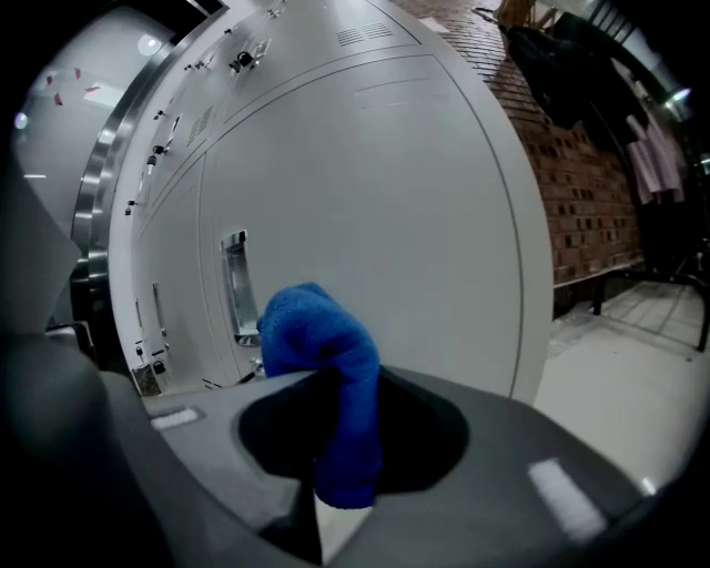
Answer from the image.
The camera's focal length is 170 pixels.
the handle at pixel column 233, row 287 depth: 141 millimetres
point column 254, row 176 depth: 125 millimetres
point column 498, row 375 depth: 92 millimetres
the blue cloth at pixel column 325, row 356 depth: 91 millimetres
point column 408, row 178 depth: 96 millimetres
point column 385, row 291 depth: 107 millimetres
